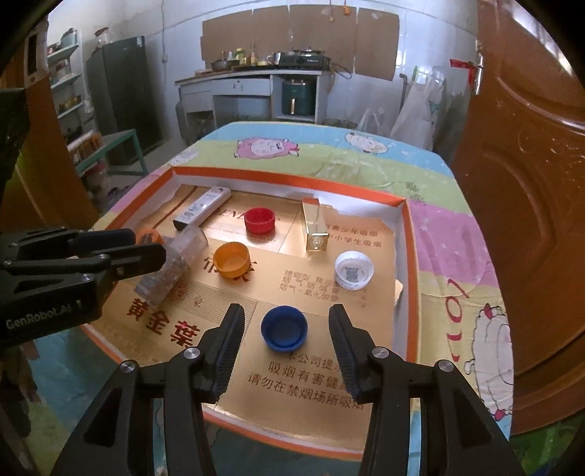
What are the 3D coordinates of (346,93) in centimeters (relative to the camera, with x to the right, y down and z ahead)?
(46.9, -128.5, 147.4)

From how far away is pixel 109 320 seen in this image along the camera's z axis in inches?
5.93

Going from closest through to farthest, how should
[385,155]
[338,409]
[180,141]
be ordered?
[338,409]
[385,155]
[180,141]

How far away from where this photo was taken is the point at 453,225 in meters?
0.239

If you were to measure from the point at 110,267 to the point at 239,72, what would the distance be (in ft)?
5.485

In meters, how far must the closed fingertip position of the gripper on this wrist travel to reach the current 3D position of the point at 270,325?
0.024

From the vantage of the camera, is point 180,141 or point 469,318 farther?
point 180,141

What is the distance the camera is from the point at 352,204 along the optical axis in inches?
9.11

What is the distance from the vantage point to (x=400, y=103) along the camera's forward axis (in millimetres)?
1379

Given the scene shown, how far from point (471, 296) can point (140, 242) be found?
13.31 inches

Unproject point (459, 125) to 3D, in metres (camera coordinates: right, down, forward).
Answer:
(1.039, -0.763, 0.919)

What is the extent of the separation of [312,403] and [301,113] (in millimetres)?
1711

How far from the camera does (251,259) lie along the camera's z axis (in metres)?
0.192

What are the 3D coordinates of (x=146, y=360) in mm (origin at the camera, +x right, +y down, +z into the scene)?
(-108, 83, 132)

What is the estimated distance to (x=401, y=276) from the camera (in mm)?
171

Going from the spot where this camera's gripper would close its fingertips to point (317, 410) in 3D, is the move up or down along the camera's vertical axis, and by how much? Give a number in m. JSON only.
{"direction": "down", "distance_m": 0.064}

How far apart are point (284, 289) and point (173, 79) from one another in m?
2.824

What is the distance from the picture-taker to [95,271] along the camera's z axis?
0.080 meters

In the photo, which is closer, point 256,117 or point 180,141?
point 256,117

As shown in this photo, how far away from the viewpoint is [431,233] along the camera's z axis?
22.5cm

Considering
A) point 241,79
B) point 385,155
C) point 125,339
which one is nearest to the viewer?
point 125,339

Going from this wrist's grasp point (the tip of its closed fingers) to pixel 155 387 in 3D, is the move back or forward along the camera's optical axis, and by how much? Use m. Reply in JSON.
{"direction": "back", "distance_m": 0.070}

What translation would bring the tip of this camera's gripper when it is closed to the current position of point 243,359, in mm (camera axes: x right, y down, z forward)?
(-32, 37, 10)

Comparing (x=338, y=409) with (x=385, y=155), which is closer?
(x=338, y=409)

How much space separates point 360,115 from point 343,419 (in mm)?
1999

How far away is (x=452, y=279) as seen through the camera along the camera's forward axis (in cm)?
18.2

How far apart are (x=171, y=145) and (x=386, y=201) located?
2.687 m
